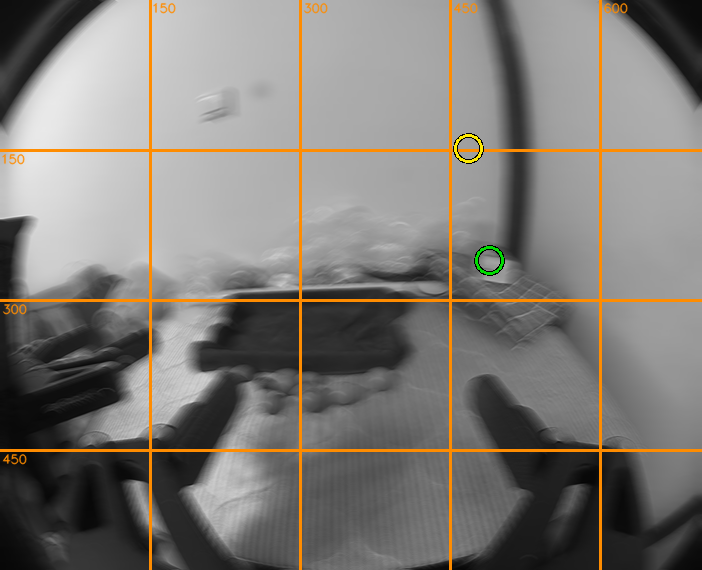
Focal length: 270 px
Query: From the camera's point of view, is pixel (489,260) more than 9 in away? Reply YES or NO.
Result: YES.
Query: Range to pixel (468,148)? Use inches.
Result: 24.1
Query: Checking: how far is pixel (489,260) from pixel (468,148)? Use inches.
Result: 13.2
